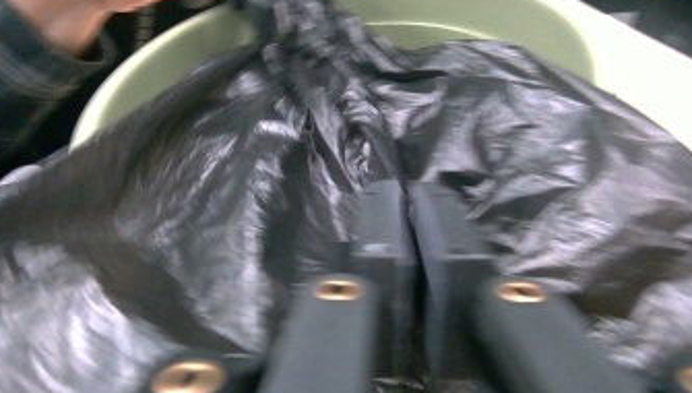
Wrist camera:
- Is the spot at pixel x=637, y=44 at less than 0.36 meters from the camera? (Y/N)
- N
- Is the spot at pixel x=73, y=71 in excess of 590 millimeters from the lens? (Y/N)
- N
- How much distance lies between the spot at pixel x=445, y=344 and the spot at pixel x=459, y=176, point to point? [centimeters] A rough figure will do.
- Around 7 centimeters.
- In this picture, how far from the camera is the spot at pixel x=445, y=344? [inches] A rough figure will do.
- 3 inches from the camera.
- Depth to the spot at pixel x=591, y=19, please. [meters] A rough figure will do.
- About 0.57 meters from the camera.
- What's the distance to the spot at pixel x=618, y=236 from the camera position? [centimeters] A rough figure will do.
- About 10 centimeters.
